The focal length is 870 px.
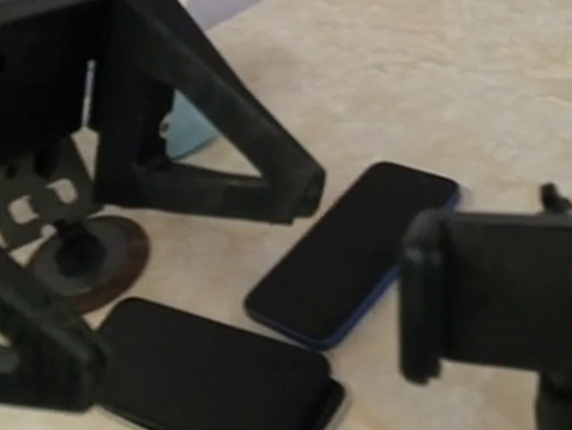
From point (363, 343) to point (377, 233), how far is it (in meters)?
0.079

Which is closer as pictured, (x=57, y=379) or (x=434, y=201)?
(x=57, y=379)

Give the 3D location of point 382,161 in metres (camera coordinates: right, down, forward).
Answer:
(0.065, -0.035, 0.583)

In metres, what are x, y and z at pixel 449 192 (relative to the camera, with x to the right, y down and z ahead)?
(0.102, -0.014, 0.543)

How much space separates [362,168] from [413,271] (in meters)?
0.417

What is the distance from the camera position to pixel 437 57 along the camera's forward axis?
0.681m

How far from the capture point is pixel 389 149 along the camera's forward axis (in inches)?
23.88

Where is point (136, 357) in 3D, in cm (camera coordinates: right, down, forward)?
(-8.5, 8.1, 49.1)

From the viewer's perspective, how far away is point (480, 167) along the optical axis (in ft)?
1.867

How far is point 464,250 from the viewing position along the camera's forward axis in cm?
19.0

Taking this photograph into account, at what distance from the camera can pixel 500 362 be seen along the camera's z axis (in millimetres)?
197

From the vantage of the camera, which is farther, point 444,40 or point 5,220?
point 444,40

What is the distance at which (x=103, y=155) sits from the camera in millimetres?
260

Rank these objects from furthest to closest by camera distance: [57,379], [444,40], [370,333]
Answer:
[444,40] > [370,333] > [57,379]

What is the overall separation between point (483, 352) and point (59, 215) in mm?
391

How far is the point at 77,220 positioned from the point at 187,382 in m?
0.138

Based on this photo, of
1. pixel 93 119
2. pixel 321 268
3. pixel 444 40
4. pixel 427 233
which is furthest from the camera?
pixel 444 40

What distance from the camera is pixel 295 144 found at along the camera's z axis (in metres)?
0.229

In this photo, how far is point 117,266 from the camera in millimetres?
571

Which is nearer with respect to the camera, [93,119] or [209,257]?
[93,119]

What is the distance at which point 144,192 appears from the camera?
0.847 feet

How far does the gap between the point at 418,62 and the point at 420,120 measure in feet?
0.256

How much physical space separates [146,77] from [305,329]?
0.891 ft
